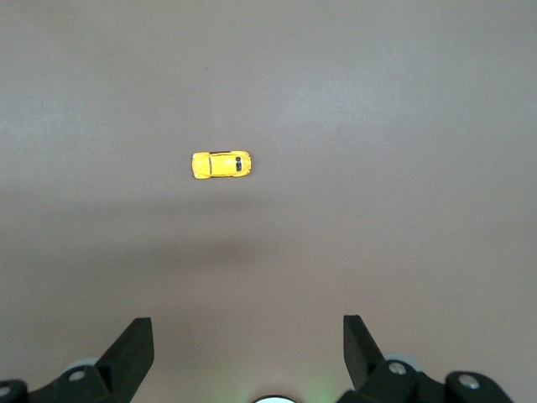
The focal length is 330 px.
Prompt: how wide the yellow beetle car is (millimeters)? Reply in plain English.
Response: The estimated width of the yellow beetle car is 44 mm.

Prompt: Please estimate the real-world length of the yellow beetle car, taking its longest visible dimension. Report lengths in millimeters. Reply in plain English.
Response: Measured end to end, the yellow beetle car is approximately 102 mm.

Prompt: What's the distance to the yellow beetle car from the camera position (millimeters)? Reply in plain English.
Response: From where the picture was taken, the yellow beetle car is about 561 mm away.

